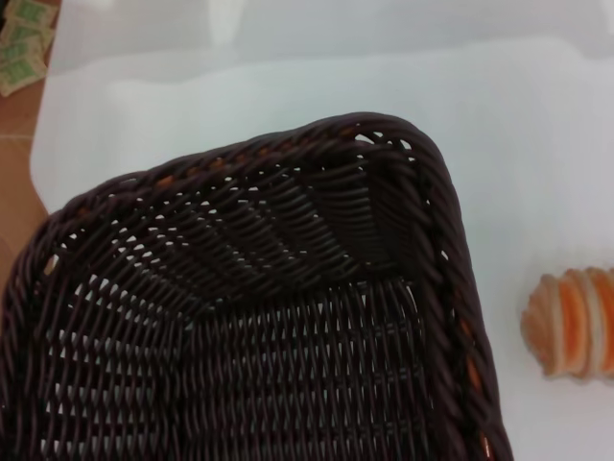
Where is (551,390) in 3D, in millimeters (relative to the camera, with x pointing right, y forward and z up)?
(146, 360, -97)

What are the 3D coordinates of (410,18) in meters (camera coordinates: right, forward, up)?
(0.073, 0.443, 0.161)

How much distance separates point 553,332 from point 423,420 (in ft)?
0.301

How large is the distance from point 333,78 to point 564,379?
0.861 ft

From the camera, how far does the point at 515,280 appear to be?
37.9 centimetres

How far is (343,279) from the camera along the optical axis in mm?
400

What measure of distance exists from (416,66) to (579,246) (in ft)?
0.560

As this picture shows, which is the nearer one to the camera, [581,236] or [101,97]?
[581,236]

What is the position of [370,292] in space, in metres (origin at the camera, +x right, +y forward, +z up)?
(0.039, 0.392, -0.041)

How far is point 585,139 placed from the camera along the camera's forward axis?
398 mm

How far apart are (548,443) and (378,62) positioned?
283 millimetres

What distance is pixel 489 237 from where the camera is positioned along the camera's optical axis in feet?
1.277

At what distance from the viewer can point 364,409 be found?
362 mm

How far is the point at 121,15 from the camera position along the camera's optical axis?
1.625 ft

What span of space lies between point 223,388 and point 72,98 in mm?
276

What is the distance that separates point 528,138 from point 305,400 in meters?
0.232

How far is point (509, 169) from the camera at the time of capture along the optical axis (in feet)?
1.308

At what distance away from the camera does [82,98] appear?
1.600 feet

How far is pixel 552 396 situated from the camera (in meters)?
0.358
